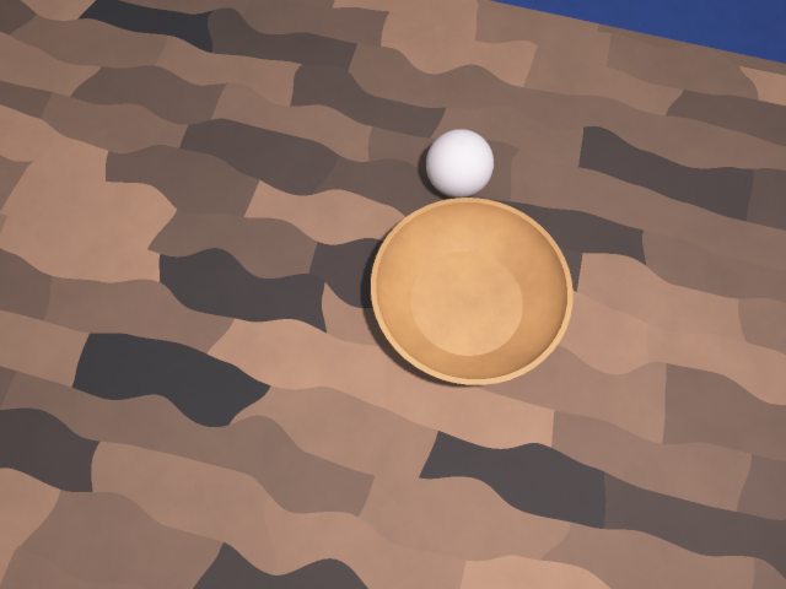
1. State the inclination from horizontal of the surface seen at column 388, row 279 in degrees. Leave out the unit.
50
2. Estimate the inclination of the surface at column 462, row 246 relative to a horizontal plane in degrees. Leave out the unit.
35
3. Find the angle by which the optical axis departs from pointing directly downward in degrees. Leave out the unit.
22
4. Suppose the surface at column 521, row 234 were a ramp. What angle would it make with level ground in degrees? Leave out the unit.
54
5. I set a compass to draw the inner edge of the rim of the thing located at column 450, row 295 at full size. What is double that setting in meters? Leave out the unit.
0.146
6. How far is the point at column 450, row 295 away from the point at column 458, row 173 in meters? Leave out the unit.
0.098
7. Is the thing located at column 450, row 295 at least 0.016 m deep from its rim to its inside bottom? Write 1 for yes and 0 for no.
1
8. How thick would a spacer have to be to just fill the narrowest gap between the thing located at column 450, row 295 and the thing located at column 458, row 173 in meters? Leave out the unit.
0.012
